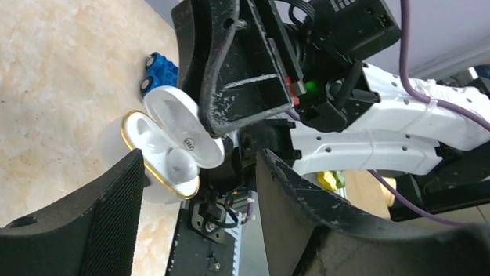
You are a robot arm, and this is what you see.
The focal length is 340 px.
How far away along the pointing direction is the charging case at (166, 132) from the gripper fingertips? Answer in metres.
0.020 metres
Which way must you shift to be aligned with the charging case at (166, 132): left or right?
left
